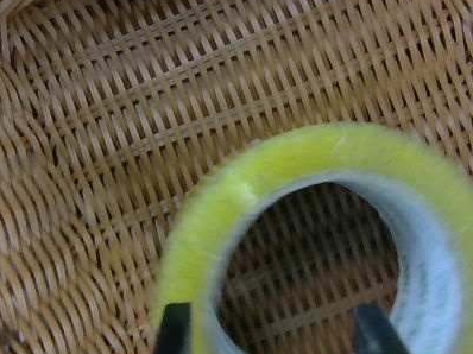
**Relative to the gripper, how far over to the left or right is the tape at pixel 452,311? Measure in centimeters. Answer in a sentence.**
I need to move sideways to line up with the tape at pixel 452,311, and the move is 6.9 cm right.

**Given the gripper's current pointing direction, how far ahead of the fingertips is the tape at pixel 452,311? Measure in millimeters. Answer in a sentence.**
In the pointing direction, the distance still to close between the jaws and the tape at pixel 452,311 is 42 mm.

